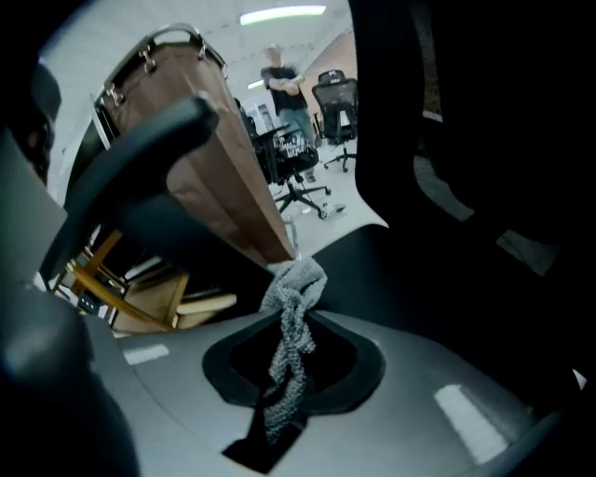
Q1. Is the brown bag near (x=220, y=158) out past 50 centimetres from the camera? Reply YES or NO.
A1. NO.

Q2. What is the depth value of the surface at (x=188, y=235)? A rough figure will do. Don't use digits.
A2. Twelve centimetres.

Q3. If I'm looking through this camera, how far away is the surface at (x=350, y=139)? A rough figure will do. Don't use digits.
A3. One hundred fifty-two centimetres.

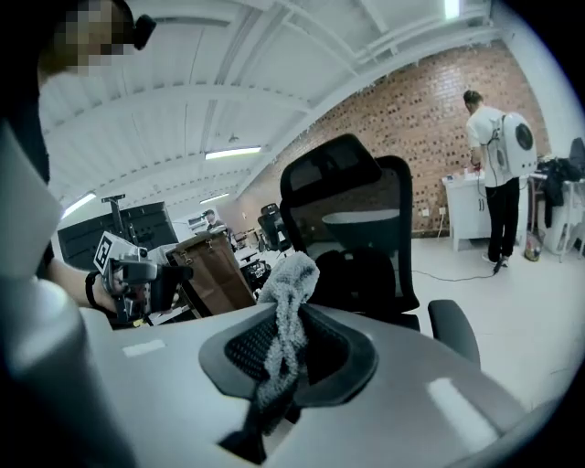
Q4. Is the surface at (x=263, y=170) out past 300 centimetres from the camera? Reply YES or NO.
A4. YES.

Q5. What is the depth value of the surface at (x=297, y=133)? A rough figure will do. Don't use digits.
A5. Two hundred sixty-seven centimetres.

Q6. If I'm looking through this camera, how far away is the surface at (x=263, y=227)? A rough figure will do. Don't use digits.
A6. Two hundred thirty-nine centimetres.

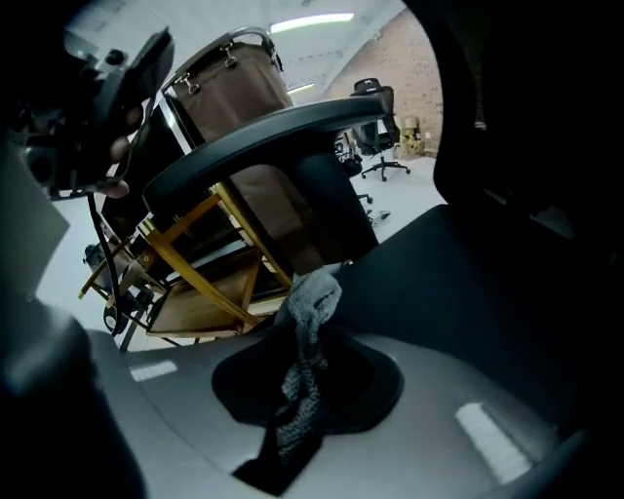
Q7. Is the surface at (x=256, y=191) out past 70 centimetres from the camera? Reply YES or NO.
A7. NO.

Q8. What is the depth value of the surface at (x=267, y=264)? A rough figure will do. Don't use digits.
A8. Fifty-one centimetres.

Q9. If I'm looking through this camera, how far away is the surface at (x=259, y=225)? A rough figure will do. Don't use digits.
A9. Forty-eight centimetres.

